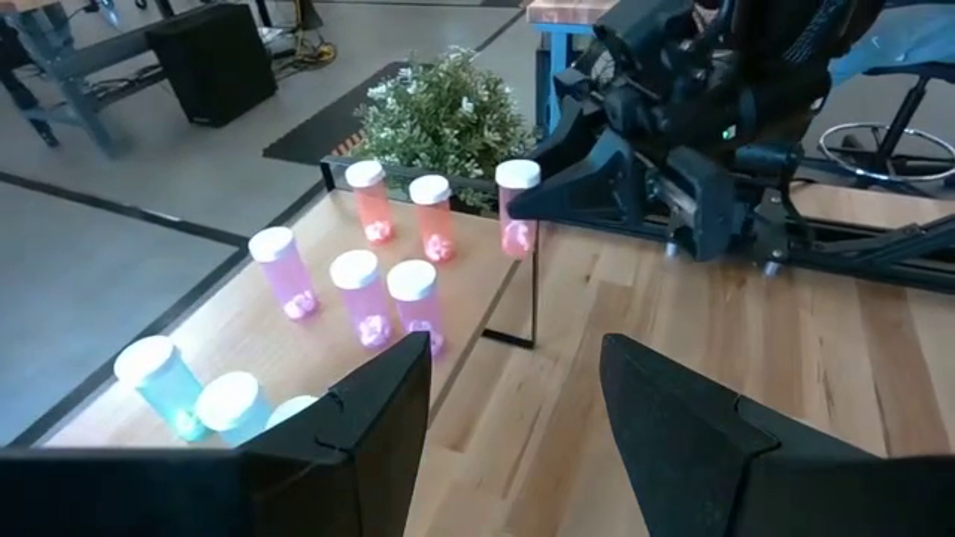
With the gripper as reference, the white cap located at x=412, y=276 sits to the left.
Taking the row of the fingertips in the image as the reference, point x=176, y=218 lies above it.
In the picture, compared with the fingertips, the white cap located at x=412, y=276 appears higher.
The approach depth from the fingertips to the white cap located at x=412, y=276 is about 15.2 cm.
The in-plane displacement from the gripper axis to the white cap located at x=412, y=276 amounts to 4.8 cm left and 3.7 cm down.
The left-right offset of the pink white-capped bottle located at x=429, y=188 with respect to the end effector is 4.6 cm left.
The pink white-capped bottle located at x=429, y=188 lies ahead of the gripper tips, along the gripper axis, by 23.5 cm.
